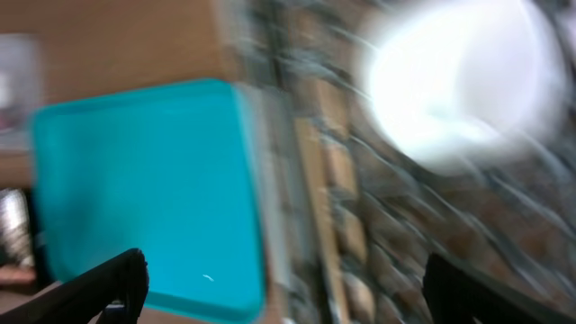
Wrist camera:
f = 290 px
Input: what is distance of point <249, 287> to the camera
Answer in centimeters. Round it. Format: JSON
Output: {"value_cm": 36}
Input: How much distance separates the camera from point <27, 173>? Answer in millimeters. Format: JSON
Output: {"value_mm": 533}
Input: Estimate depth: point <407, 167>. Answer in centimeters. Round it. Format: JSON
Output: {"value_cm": 27}
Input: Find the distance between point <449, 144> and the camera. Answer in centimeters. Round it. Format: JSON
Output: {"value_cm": 17}
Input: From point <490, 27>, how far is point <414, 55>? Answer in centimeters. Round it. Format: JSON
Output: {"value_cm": 4}
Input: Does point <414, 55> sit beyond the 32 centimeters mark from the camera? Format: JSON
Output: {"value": false}
